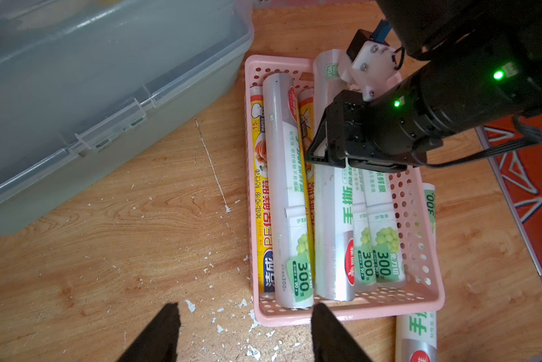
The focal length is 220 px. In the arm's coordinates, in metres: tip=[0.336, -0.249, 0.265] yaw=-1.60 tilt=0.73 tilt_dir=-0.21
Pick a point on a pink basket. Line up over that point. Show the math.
Pink basket: pixel (348, 313)
Going straight down, the gripper lands at: (216, 267)
Error right in the picture: about 0.155 m
Error up in the picture: about -0.044 m
Picture right, in the arm's axes = (cos(yaw), sin(yaw)) = (cos(-1.60), sin(-1.60)) = (-0.029, -1.000)
Picture up, in the arm's axes = (-sin(yaw), cos(yaw)) = (1.000, -0.029)
Move = error right * picture right + error up * picture up = 0.155 * (-0.029, -1.000) + (-0.044) * (1.000, -0.029) = (-0.048, -0.154) m
New position = tip + move = (0.336, -0.249) + (-0.048, -0.154) = (0.288, -0.403) m
Length of the move = sqrt((-0.048)^2 + (-0.154)^2) = 0.161 m
Lined up already (within 0.02 m)? 0.161 >= 0.02, so no
